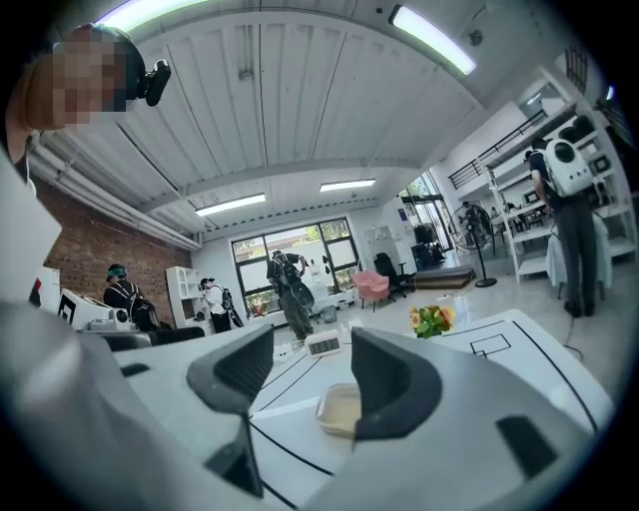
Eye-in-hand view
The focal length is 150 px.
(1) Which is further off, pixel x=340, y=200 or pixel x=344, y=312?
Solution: pixel x=340, y=200
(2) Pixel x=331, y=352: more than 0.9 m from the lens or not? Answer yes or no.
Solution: no
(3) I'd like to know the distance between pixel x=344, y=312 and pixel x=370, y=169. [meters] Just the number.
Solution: 3.14
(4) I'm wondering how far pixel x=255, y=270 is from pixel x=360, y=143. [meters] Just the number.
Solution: 3.60
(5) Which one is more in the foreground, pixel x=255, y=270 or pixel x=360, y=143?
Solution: pixel x=360, y=143
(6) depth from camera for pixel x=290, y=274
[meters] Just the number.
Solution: 2.45
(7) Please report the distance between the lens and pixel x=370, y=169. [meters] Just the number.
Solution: 2.66
